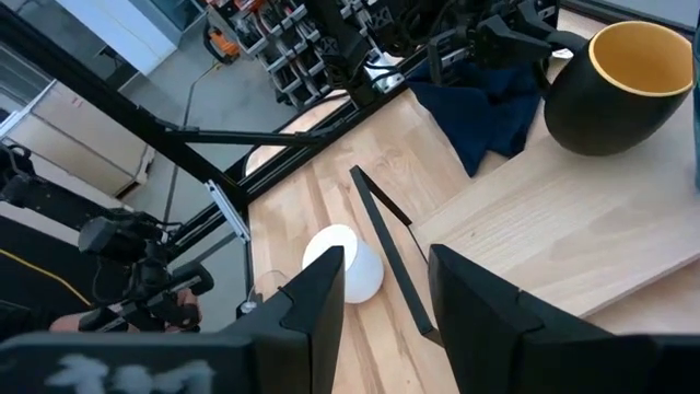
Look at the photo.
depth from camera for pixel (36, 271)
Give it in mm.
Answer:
2129 millimetres
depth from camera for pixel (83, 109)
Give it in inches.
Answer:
142.3 inches
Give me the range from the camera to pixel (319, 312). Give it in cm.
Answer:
6.5 centimetres
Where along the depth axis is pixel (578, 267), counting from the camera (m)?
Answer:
0.337 metres
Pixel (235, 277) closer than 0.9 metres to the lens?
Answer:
No
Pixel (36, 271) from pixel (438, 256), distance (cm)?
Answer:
284.1 centimetres
